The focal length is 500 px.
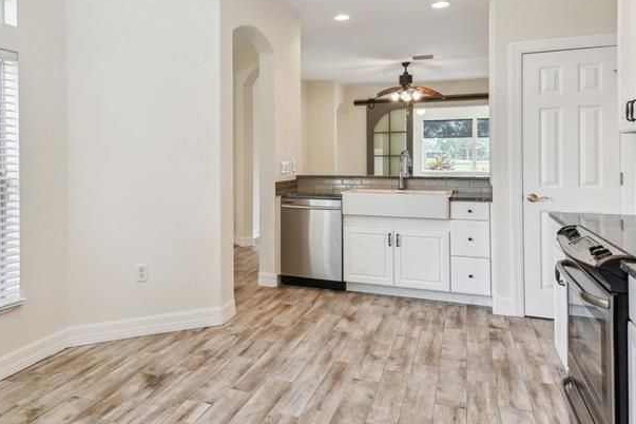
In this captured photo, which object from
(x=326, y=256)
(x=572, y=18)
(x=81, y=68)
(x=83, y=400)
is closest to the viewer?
(x=83, y=400)

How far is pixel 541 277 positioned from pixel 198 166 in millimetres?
2575

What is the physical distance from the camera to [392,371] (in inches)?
115

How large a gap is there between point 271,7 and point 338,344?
2.81m

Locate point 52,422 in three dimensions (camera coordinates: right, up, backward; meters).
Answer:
(-1.20, -0.94, -2.20)

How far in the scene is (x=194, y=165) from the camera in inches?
130

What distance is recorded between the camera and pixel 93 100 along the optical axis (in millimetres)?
2912

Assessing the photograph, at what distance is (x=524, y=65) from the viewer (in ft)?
12.1

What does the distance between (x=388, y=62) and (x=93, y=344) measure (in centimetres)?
590

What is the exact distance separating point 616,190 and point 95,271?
351 cm

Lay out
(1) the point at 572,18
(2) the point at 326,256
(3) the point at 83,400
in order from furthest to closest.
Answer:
1. (2) the point at 326,256
2. (1) the point at 572,18
3. (3) the point at 83,400

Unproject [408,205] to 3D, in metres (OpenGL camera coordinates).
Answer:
(0.73, 0.08, -4.26)

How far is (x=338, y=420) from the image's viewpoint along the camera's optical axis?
93.9 inches

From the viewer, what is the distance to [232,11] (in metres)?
3.43

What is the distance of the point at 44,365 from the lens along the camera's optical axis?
9.06ft

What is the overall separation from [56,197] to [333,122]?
6.63m

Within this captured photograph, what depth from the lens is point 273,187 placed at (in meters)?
4.45

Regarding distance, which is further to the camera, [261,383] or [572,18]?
[572,18]

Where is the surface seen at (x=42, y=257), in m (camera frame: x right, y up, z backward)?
(-1.62, -0.27, -2.78)

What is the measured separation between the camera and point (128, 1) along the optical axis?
9.74 feet

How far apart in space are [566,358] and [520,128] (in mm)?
1772

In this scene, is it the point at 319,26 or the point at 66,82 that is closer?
the point at 66,82

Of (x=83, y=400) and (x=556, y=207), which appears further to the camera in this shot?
(x=556, y=207)
